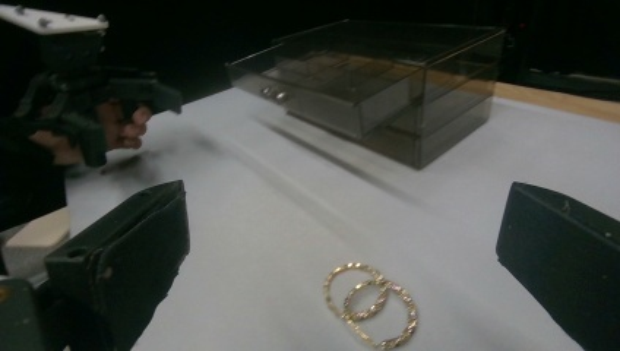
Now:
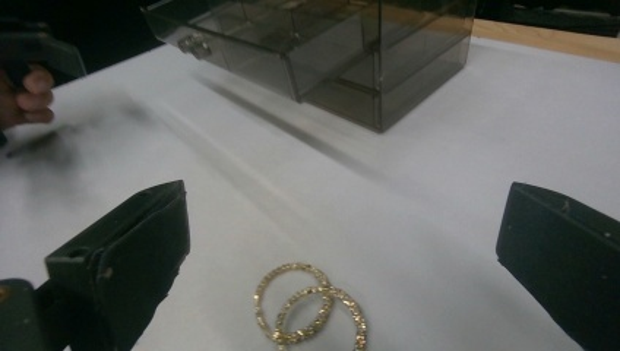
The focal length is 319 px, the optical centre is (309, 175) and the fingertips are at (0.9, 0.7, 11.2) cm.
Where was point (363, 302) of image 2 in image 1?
[412, 295]
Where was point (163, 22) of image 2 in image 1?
[240, 74]
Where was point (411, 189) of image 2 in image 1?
[447, 214]
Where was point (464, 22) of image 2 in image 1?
[487, 85]
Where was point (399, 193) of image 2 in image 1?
[437, 216]
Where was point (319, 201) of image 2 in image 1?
[370, 219]
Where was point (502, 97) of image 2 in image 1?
[521, 146]
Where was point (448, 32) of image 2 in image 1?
[474, 93]
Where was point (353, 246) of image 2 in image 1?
[401, 253]
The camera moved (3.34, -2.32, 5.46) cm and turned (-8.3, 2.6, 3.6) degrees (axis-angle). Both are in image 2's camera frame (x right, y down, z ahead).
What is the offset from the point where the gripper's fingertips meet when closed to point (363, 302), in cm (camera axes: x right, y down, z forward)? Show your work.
Same point in image 1: (412, 295)
Lens distortion: small
Without the rotation = (412, 295) rotated by (8.3, -2.6, -3.6) degrees = (398, 238)
Parallax in y = 238 - 302 = -64 px
Pixels from centre = 238 - 175 = 63 px
Depth = (focal length · move down - pixels from centre · move ahead) / parallax = (319 · (-2.32) - 63 · 5.46) / (-64) = (-740.08 - 343.98) / (-64) = -1084.06 / (-64) = 16.9 cm
Right of the camera = (x - centre x) · depth / focal length = (363 - 309) · 16.9 / 319 = 2.9 cm
Down from the camera = (y - centre y) · depth / focal length = (302 - 175) · 16.9 / 319 = 6.7 cm
From the fingertips = (right, down, depth) - fingertips = (2.9, 6.7, 16.9) - (0.9, 0.7, 11.2) = (2.0, 6.0, 5.7) cm
Between the fingers? no
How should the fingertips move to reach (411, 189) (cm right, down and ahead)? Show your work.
Same point in image 1: (447, 214)
Lens distortion: small
Without the rotation = (447, 214) rotated by (8.3, -2.6, -3.6) degrees = (430, 159)
Parallax in y = 159 - 189 = -30 px
Pixels from centre = 159 - 175 = -16 px
Depth = (focal length · move down - pixels from centre · move ahead) / parallax = (319 · (-2.32) - (-16) · 5.46) / (-30) = (-740.08 - (-87.36)) / (-30) = -652.72 / (-30) = 21.8 cm
Right of the camera = (x - centre x) · depth / focal length = (411 - 309) · 21.8 / 319 = 7.0 cm
Down from the camera = (y - centre y) · depth / focal length = (189 - 175) · 21.8 / 319 = 1.0 cm
From the fingertips = (right, down, depth) - fingertips = (7.0, 1.0, 21.8) - (0.9, 0.7, 11.2) = (6.1, 0.3, 10.6) cm
Between the fingers? no
